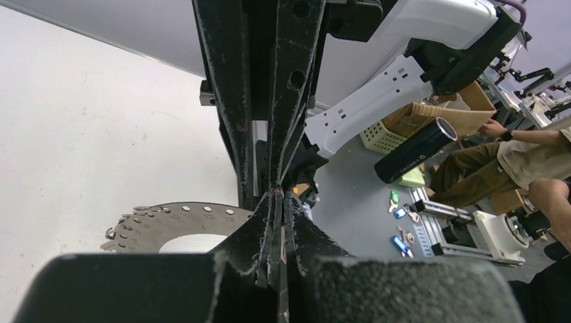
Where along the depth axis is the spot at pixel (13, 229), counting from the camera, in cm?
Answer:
36.2 cm
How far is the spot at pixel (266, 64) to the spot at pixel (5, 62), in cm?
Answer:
52.1 cm
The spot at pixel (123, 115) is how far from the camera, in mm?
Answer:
527 mm
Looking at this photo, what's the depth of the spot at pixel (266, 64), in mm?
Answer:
162 mm
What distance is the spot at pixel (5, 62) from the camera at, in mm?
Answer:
468 mm
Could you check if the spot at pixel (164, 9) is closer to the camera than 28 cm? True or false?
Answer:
false
